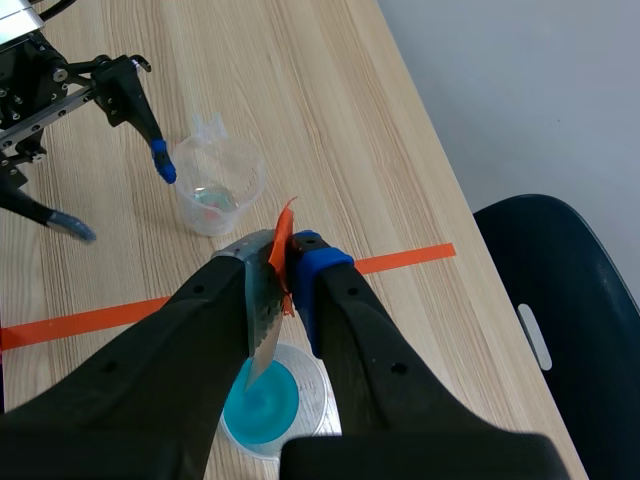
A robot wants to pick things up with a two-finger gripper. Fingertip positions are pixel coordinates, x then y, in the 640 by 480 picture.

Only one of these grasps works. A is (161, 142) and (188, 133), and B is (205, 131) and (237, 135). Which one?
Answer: B

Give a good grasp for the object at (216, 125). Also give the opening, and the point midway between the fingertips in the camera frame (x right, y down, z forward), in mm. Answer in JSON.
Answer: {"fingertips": [[205, 137], [229, 129]], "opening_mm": 36, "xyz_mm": [-141, -136, 507]}

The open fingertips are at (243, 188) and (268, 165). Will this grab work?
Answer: No

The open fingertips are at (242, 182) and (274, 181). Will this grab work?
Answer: Yes

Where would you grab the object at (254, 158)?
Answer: [[245, 174], [267, 178]]

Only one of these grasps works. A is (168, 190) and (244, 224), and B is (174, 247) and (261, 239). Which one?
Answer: A

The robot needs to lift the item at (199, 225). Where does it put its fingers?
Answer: [[170, 214], [257, 216]]

